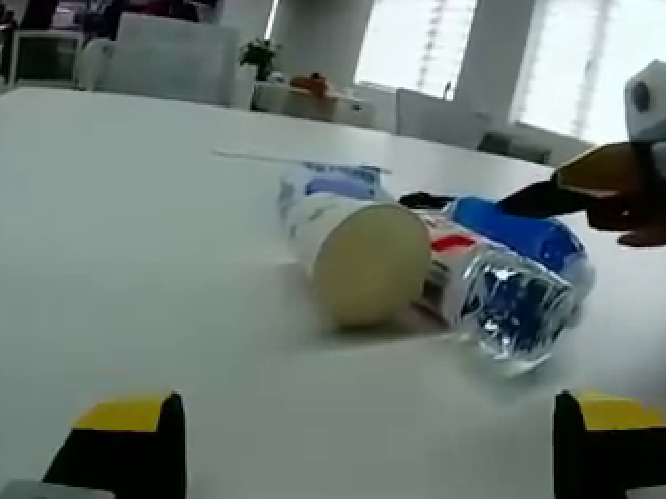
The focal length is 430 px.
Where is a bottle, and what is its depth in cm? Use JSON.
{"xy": [484, 291], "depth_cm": 24.5}
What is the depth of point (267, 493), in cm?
12.2
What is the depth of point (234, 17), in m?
5.428
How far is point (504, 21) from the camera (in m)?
3.033
